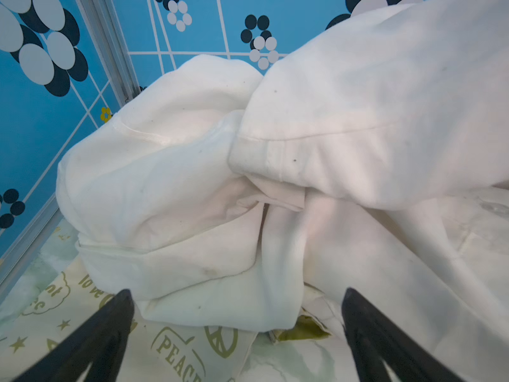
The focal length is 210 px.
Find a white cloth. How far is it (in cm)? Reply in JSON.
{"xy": [385, 118], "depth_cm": 9.5}
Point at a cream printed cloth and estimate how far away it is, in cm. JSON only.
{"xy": [169, 352], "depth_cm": 17.1}
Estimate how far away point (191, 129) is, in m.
0.16
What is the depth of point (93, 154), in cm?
16.5
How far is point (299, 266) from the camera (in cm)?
13.4
